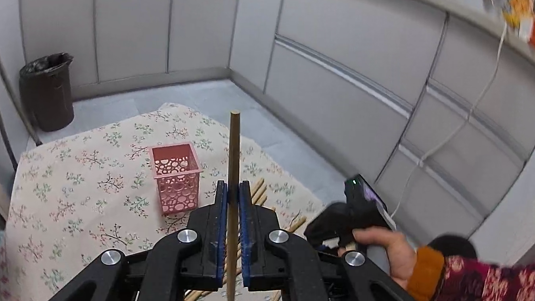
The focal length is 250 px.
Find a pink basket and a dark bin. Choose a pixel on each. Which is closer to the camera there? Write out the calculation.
Pink basket: pixel (174, 164), depth ≈ 43.6 cm
Dark bin: pixel (44, 80), depth ≈ 76.7 cm
Compare the depths: 43.6 < 76.7
Closer to the camera: pink basket
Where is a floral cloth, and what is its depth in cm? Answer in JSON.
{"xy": [83, 196], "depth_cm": 39.0}
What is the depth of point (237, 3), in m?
1.321
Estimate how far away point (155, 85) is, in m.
1.364
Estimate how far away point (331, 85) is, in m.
0.908
